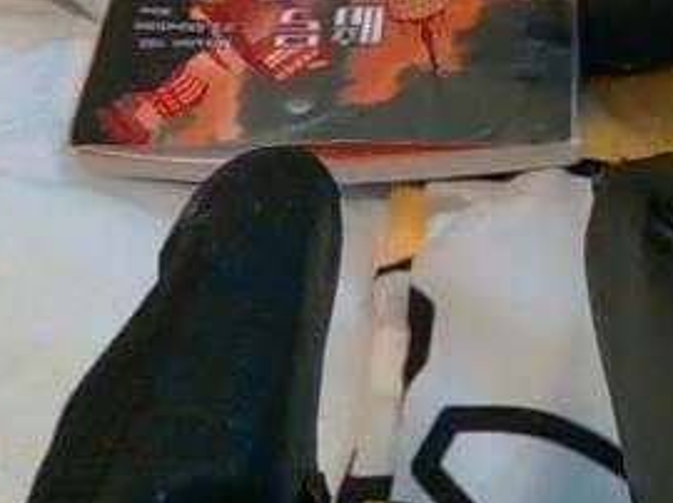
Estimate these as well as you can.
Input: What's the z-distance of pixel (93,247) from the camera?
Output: 0.289 meters.
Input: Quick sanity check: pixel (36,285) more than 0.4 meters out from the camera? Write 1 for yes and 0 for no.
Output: 0
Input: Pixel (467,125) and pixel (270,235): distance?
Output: 0.194 meters.
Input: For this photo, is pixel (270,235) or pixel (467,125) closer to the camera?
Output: Pixel (270,235).
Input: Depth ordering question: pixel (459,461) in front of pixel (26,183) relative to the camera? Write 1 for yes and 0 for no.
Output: 1
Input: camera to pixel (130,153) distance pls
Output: 0.287 meters.
